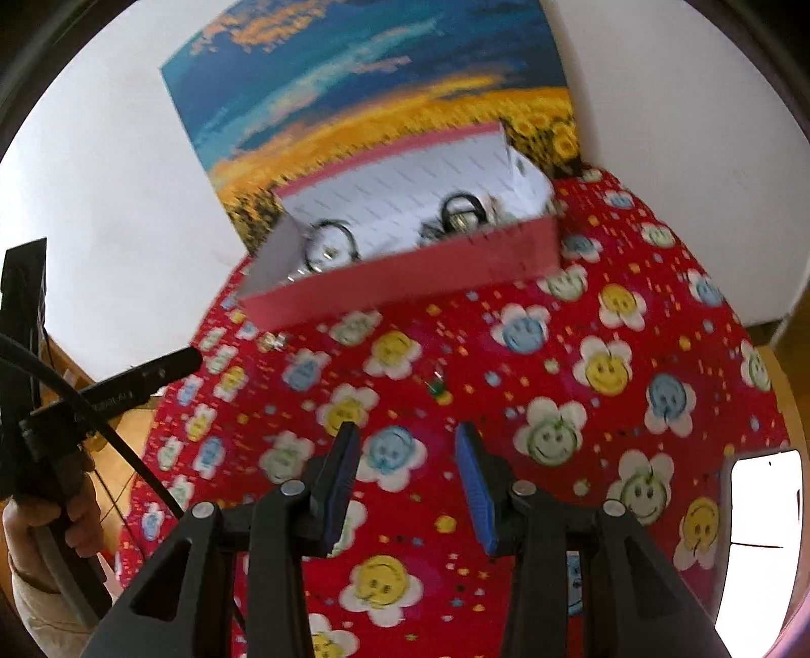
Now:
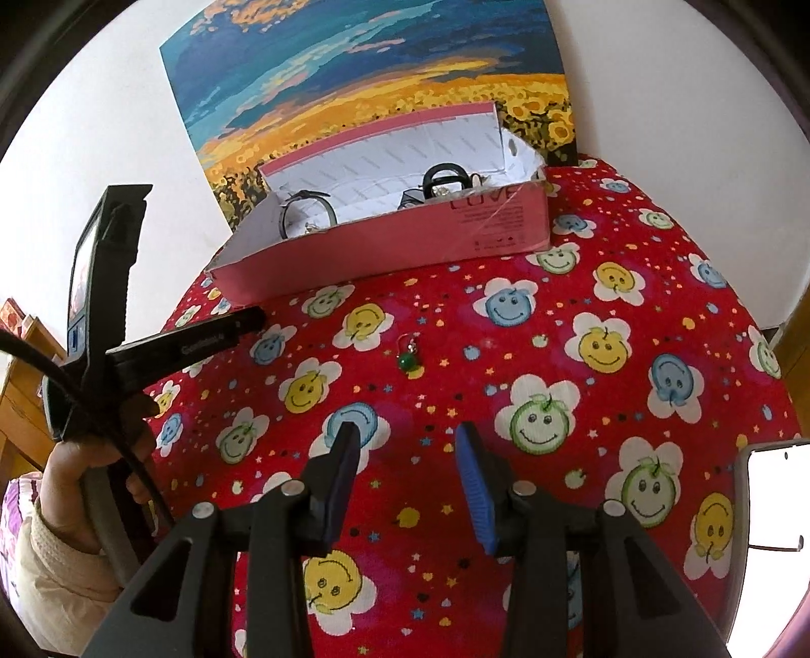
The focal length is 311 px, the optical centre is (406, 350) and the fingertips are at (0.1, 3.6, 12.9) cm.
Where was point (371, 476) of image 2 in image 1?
[411, 490]
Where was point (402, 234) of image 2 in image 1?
[423, 267]
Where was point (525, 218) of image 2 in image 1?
[536, 246]
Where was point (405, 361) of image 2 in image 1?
[434, 387]
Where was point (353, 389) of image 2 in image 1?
[388, 414]
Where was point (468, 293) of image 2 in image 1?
[486, 322]
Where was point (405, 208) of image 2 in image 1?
[426, 244]
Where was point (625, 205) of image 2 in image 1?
[628, 221]
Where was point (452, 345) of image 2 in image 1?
[475, 372]
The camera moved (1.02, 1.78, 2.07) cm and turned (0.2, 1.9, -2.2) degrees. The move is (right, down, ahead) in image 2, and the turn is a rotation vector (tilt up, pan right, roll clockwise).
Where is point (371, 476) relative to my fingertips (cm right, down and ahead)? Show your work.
Match in image 1: (411, 490)
Lens distortion: too large to triangulate
Depth ≈ 12.7 cm
Right of the camera ≈ -1.5 cm
Down from the camera ≈ 5.4 cm
Offset = (right, down, depth) − fingertips = (-1.5, 5.4, 12.7) − (0.1, 3.6, 12.9) = (-1.6, 1.8, -0.2) cm
Is that point where the fingertips would close? maybe
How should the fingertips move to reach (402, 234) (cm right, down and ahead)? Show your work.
Match in image 1: (423, 267)
Lens distortion: too large to triangulate
Depth ≈ 18.9 cm
Right of the camera ≈ -0.3 cm
Down from the camera ≈ -7.5 cm
Offset = (right, down, depth) − fingertips = (-0.3, -7.5, 18.9) − (0.1, 3.6, 12.9) = (-0.4, -11.1, 6.0) cm
Is that point where the fingertips would close? no
